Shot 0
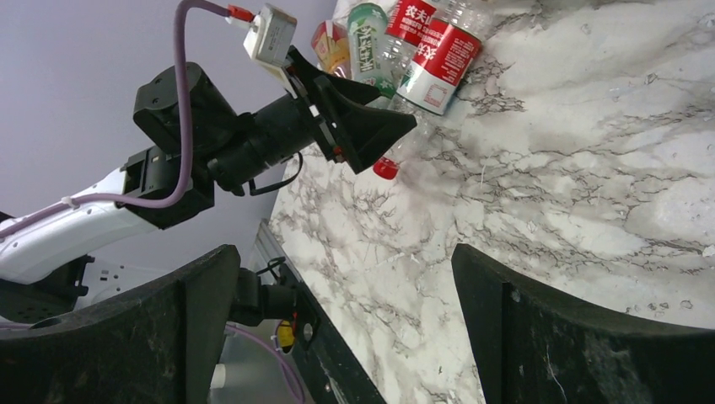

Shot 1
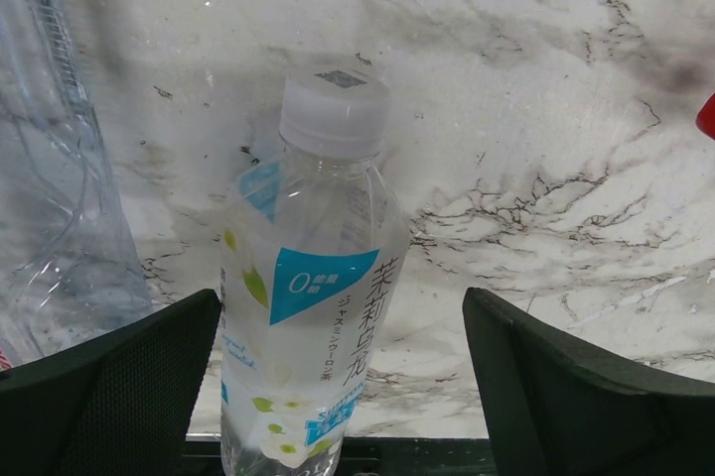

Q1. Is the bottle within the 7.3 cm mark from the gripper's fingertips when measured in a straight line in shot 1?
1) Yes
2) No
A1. 1

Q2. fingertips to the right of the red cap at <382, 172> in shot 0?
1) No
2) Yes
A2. 1

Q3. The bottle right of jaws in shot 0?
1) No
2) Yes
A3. 2

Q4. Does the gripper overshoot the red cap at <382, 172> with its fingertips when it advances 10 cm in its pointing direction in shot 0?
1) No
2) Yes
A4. 1

